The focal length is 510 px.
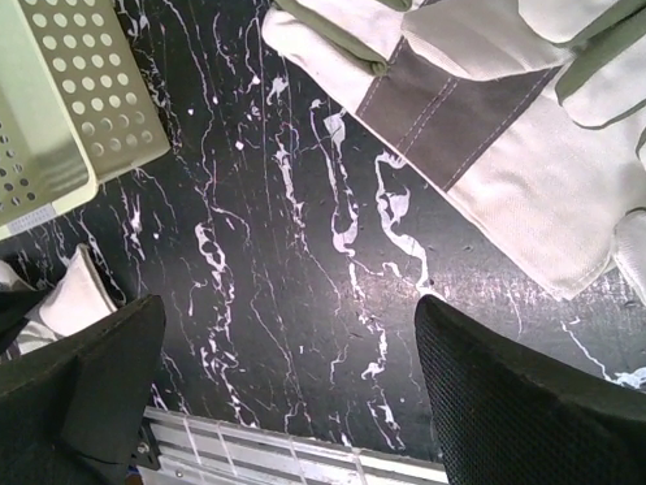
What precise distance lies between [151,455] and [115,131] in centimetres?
40.2

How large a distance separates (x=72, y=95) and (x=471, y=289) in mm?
287

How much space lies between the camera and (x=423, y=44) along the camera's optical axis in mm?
222

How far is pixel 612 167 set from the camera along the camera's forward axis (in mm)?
254

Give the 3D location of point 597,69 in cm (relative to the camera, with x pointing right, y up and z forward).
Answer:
(11.3, 7.1, 21.3)

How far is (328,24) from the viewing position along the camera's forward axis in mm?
288

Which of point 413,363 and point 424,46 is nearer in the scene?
point 424,46

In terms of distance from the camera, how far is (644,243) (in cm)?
22.6

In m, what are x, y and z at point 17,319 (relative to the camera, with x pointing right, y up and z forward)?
(-0.318, -0.080, 0.513)

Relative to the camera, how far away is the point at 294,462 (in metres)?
0.47

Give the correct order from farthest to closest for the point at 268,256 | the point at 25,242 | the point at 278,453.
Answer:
the point at 25,242 → the point at 278,453 → the point at 268,256

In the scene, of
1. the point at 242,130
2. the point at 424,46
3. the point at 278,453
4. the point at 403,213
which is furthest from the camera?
the point at 278,453

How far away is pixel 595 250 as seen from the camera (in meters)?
0.27

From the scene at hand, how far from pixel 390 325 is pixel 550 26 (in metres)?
0.21

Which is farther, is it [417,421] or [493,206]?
[417,421]

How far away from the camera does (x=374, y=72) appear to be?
288 mm

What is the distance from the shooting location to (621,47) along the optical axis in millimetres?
208

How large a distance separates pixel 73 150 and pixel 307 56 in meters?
0.27

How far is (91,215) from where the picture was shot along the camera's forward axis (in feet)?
1.59

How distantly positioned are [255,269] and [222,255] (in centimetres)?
3.3

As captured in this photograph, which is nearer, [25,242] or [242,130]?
[242,130]

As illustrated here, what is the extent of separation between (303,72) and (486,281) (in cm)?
17.1

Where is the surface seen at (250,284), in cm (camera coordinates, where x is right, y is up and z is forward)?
(-5.9, -3.4, 41.0)
